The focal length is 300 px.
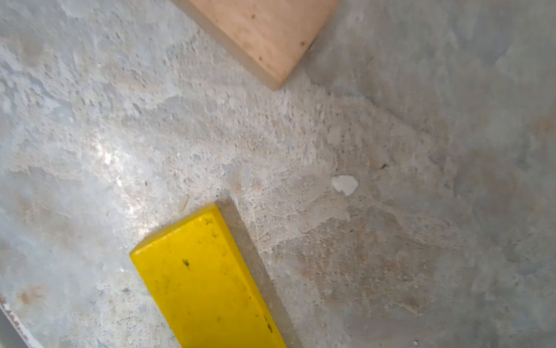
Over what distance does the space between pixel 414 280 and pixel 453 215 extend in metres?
0.027

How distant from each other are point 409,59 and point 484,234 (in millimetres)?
69

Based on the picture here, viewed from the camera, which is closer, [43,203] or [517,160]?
[43,203]

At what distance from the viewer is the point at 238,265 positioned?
0.301ft

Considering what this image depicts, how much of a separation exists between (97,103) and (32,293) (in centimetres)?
6.8

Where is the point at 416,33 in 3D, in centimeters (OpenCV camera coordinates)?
(4.6, -4.4, 11.0)

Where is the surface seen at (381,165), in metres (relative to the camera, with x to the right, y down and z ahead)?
(0.037, -0.002, 0.112)

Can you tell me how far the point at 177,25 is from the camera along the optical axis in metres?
0.098

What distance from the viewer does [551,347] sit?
12.9cm

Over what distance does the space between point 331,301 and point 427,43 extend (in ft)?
0.304

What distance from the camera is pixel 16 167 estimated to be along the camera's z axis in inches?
3.69

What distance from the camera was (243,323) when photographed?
94 millimetres

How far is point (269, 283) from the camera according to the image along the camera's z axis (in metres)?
0.110

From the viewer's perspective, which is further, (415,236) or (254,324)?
(415,236)

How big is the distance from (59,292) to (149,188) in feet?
0.161

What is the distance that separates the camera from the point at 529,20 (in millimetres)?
115

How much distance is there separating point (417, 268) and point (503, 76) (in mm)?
71

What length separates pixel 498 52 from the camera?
0.375 feet

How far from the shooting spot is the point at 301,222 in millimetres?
110

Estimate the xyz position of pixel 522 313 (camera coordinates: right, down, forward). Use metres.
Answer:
(0.100, 0.054, 0.126)
